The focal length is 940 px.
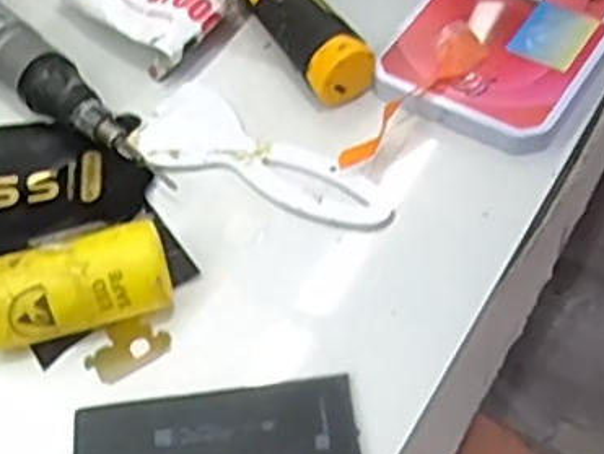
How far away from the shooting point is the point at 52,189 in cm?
42.6

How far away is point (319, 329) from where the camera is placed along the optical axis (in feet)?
1.226

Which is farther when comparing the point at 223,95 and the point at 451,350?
the point at 223,95

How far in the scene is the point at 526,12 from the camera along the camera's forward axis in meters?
0.459

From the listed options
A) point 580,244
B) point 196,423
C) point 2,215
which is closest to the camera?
point 196,423

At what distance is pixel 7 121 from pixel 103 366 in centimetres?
14.9

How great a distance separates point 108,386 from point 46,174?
0.386 feet

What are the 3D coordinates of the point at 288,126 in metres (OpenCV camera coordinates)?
(-0.006, -0.047, 0.437)

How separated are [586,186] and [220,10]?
0.234 m

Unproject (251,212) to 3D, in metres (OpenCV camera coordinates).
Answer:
(-0.022, -0.006, 0.408)

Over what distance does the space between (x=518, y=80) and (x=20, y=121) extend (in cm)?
23.6

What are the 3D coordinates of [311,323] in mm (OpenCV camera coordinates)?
(4, 38, 376)

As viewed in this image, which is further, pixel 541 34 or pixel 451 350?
pixel 541 34

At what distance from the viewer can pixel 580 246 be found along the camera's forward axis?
4.259ft

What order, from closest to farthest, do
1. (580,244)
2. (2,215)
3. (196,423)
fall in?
(196,423), (2,215), (580,244)

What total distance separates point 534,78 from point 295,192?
0.397ft

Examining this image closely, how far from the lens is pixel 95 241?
364mm

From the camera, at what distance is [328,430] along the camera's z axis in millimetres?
342

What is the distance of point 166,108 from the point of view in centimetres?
45.0

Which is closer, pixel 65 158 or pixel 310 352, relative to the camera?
pixel 310 352

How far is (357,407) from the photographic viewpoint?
1.156 feet

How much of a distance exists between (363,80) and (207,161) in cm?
8.2

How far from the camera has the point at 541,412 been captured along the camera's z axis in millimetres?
1182
